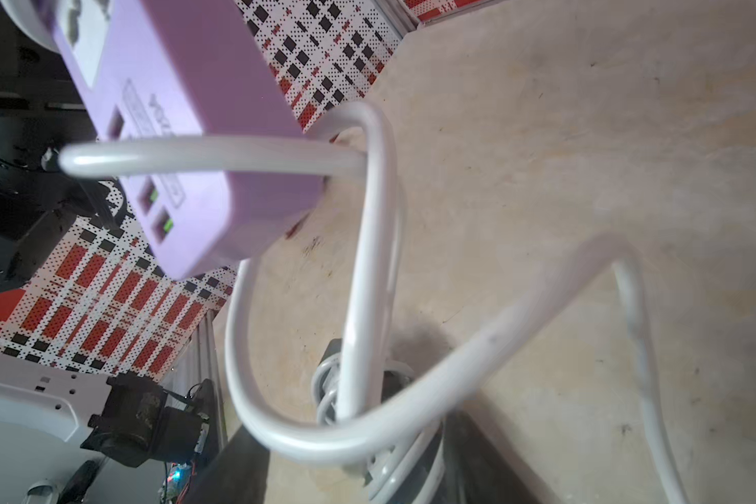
the purple power strip L-R distance from jaws: 0.04 m left.
depth of the purple power strip: 0.08 m.
the purple power strip offset above or below gripper aim (wrist camera): 0.09 m up.
